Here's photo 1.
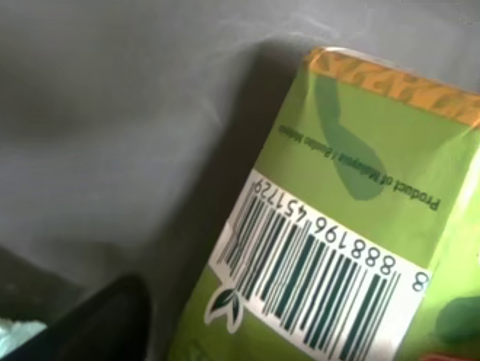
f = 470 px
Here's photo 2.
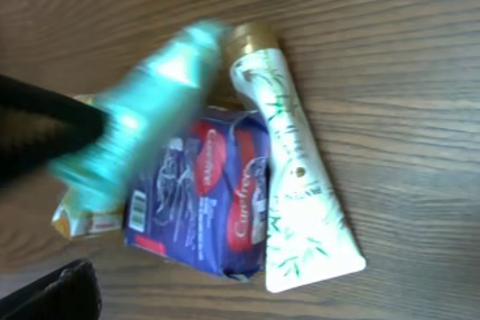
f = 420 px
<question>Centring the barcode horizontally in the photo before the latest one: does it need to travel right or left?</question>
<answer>left</answer>
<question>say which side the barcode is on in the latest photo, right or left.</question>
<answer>left</answer>
